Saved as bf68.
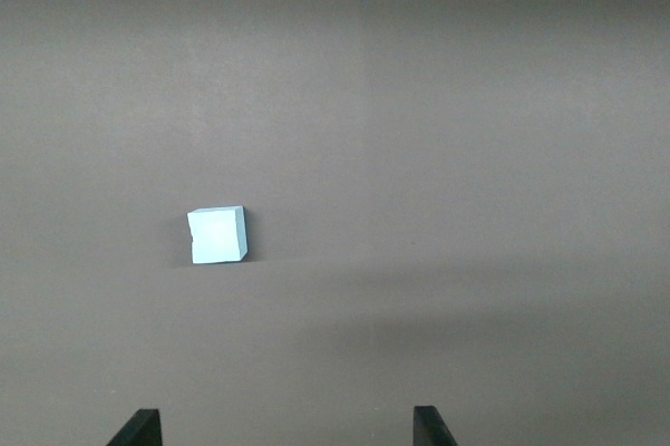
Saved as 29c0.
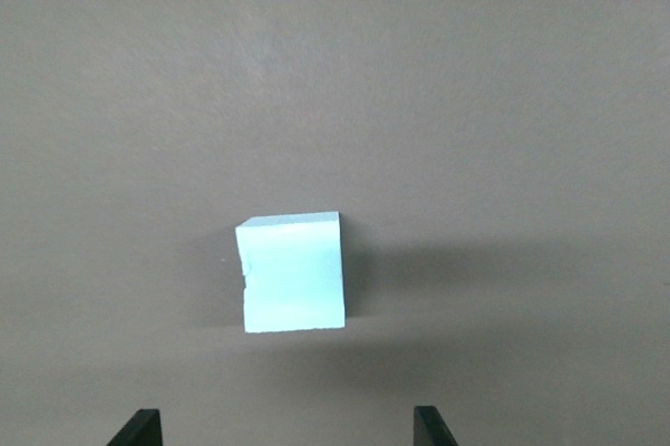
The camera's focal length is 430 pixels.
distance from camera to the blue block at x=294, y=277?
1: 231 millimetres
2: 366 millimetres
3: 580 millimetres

1

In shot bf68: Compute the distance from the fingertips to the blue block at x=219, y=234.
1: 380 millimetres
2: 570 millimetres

1

